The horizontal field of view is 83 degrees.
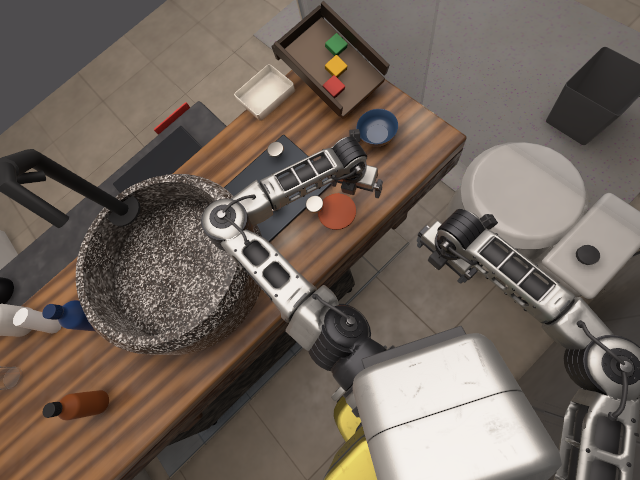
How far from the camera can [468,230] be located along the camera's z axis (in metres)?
0.607

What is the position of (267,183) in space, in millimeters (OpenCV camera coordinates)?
(-102, -110, 699)

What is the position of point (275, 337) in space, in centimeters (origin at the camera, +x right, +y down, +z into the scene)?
(-13.3, 29.1, 107.4)

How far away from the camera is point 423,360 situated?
27.5cm

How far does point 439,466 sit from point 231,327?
768 millimetres

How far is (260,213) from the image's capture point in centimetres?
69.4

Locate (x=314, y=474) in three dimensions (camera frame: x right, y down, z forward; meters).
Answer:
(-0.025, 1.074, 1.648)

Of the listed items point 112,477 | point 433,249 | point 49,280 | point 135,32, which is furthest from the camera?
point 135,32

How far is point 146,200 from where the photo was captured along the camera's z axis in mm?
1022

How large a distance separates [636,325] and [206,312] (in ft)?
4.368

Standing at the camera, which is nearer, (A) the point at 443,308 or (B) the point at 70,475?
(B) the point at 70,475

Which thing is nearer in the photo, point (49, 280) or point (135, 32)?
point (49, 280)

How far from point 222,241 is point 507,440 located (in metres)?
0.540

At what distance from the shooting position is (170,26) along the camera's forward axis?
8.856ft

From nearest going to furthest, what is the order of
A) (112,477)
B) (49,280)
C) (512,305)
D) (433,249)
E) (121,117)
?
1. (433,249)
2. (112,477)
3. (49,280)
4. (512,305)
5. (121,117)

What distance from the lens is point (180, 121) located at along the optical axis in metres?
1.248

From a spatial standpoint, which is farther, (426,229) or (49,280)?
(49,280)

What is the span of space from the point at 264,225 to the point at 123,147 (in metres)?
1.888

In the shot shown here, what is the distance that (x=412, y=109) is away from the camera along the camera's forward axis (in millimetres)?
1094

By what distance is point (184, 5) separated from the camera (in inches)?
108.08

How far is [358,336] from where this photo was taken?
1.907 ft

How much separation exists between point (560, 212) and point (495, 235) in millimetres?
938

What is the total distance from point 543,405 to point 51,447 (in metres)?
1.511
